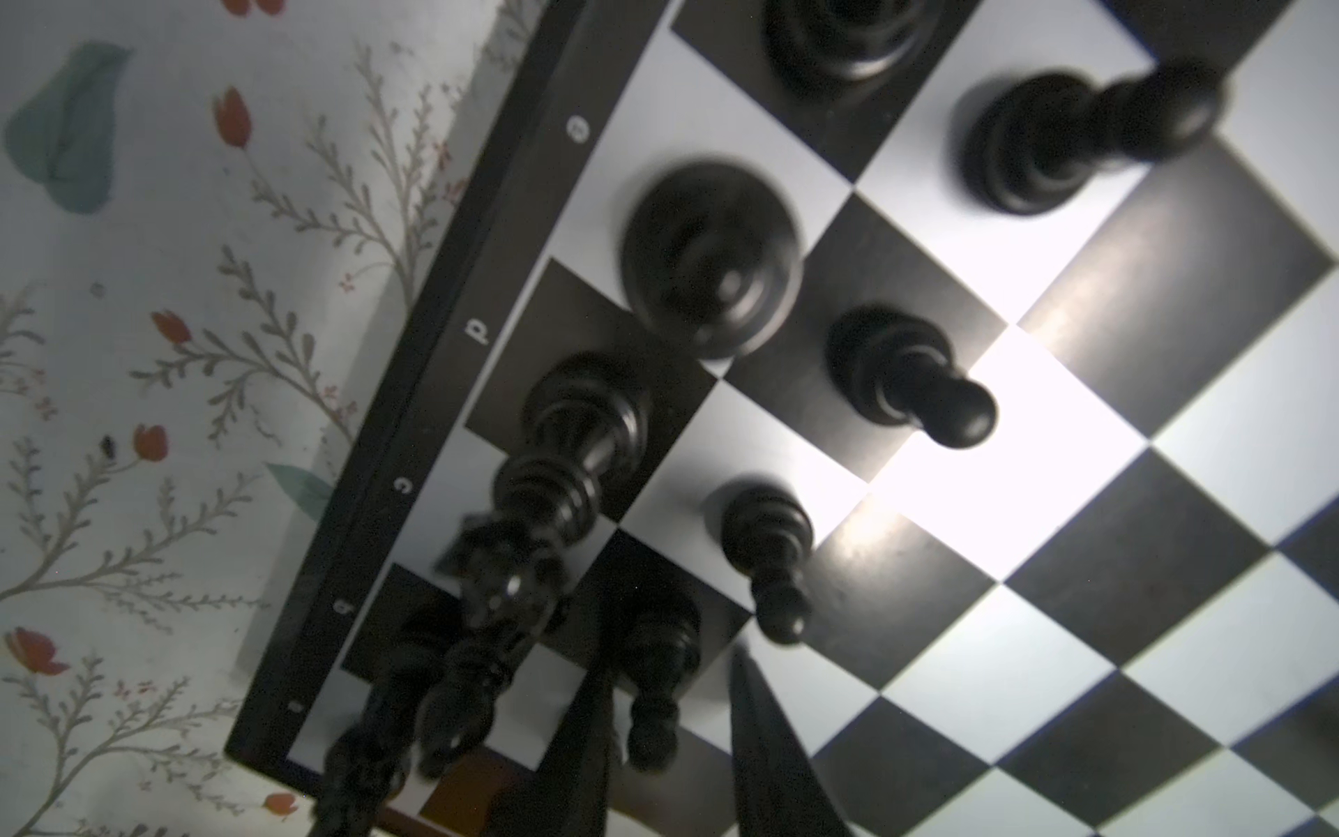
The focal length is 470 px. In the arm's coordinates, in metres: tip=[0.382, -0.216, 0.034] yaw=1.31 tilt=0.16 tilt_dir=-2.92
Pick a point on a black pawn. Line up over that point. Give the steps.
Black pawn: at (656, 674)
Where the gripper would land: (666, 691)
Offset right in the picture ≈ -0.001 m
Offset up in the picture ≈ 0.010 m
Picture right, in the arm's axes = (cos(yaw), sin(yaw)) = (cos(1.31), sin(1.31)) = (0.258, 0.966)
Picture up, in the arm's axes = (-sin(yaw), cos(yaw)) = (-0.966, 0.258)
Move = offset right × picture right + offset up × picture up = -0.001 × (0.258, 0.966) + 0.010 × (-0.966, 0.258) = (-0.010, 0.002) m
Goal = tip + move = (0.382, -0.216) + (-0.010, 0.002) = (0.372, -0.214) m
Distance to move = √((-0.010)² + 0.002²) = 0.010 m
Lined up already (within 0.02 m)? 0.010 < 0.02, so yes
